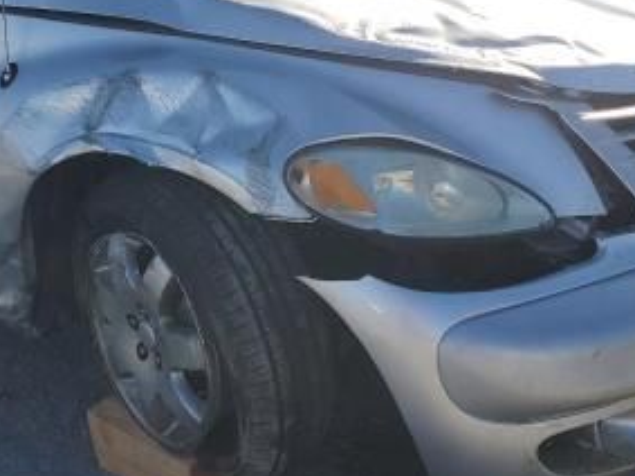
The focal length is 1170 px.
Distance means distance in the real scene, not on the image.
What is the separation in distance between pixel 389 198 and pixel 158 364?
72cm

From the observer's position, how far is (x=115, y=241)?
8.63 feet

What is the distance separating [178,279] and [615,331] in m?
0.86

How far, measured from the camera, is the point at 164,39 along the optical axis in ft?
8.39

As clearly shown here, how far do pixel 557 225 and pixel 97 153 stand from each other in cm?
99

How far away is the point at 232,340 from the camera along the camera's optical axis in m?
2.36

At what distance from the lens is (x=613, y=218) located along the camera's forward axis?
2.39 m

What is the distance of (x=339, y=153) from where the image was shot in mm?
2315

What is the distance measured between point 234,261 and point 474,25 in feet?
2.51

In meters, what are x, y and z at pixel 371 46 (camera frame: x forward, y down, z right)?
(2.44, -0.40, 0.11)

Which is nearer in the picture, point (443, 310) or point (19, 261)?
point (443, 310)

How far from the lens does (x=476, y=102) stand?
7.81 ft

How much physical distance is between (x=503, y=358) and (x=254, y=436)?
22.8 inches

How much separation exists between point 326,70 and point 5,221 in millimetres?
902

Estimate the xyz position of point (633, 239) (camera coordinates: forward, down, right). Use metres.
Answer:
(2.37, 0.00, 0.61)

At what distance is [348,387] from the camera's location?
255 centimetres

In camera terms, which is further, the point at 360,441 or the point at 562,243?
the point at 360,441

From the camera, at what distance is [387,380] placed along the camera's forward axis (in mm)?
2280

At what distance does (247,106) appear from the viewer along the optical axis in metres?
2.39

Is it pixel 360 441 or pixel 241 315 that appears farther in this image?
pixel 360 441

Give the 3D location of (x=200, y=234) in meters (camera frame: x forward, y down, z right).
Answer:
(2.39, -0.01, -0.24)
